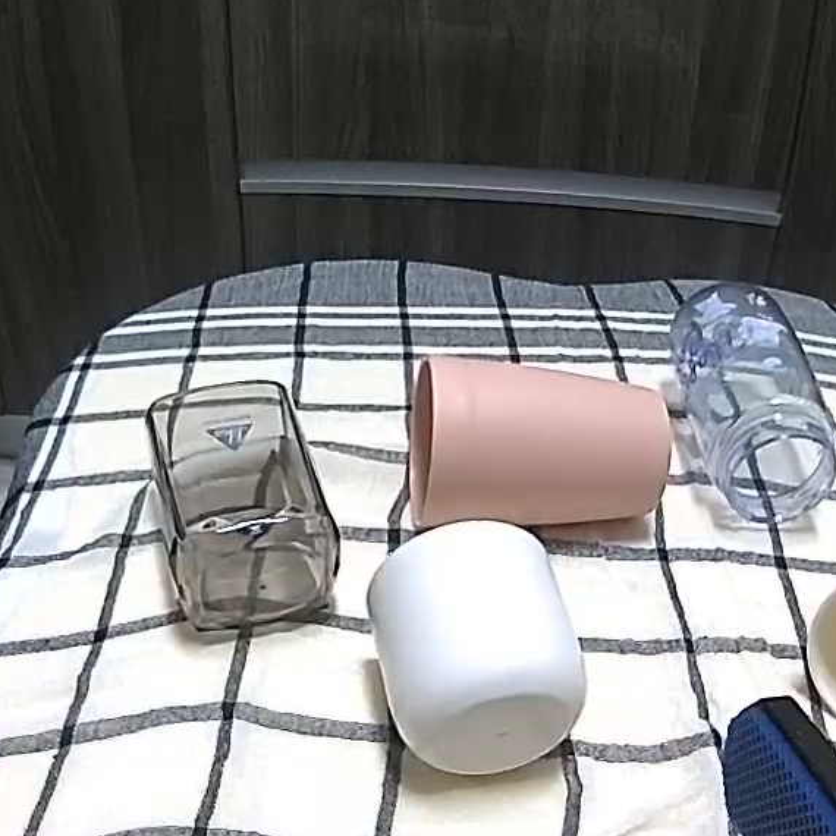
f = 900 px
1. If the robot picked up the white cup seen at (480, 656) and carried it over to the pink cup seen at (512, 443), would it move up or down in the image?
Up.
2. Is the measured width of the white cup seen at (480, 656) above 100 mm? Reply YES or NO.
NO.
